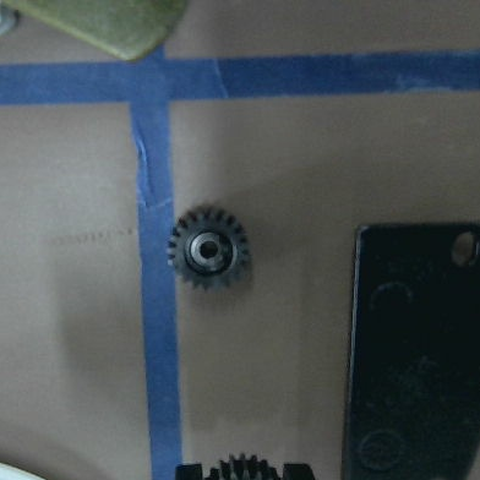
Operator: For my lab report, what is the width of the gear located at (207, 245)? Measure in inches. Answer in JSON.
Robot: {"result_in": 0.9}
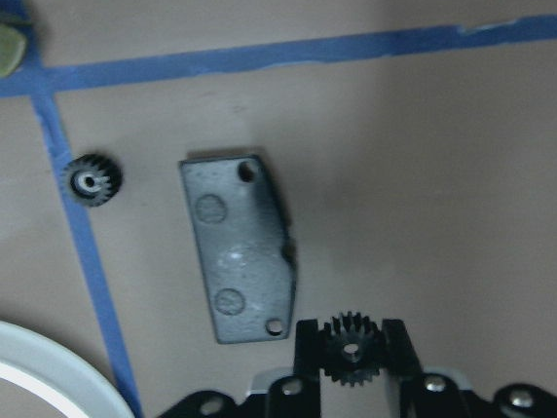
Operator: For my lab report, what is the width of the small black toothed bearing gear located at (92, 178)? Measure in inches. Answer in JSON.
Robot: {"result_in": 0.9}
